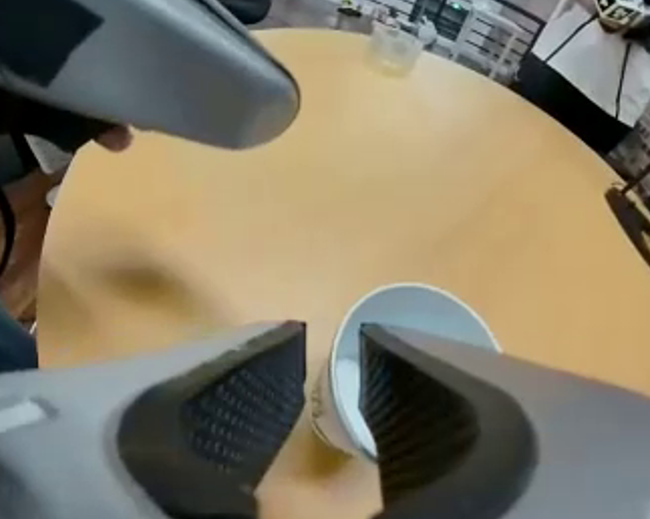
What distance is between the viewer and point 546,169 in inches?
16.87

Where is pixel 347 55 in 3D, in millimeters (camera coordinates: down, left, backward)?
(-372, -41, -472)

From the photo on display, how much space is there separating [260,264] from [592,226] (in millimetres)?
477

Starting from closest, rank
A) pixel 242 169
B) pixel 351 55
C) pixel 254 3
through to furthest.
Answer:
pixel 242 169
pixel 351 55
pixel 254 3

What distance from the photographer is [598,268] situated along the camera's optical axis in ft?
1.06

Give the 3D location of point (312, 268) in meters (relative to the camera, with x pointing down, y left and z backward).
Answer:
(0.007, 0.009, -0.228)

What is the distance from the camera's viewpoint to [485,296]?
0.25m

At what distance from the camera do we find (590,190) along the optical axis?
0.44m

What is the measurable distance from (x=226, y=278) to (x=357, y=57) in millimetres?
489

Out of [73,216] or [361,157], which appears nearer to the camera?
[73,216]

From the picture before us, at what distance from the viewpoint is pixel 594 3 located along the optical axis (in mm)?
419

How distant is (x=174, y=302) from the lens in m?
0.19

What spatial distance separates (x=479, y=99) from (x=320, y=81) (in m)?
0.37

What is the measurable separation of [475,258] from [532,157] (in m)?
0.32

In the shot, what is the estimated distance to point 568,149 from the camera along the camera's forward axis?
1.727ft

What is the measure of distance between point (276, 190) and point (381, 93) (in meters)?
0.28

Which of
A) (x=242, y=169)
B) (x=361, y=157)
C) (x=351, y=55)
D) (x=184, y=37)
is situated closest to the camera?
(x=184, y=37)

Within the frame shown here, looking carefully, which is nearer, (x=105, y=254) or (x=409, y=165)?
(x=105, y=254)

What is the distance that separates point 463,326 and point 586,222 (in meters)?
0.41

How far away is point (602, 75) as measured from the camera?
535 millimetres

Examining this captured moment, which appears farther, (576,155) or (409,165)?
(576,155)

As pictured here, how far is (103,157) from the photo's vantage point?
220mm

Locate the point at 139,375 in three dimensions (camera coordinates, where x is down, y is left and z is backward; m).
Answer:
(0.032, 0.047, -0.074)
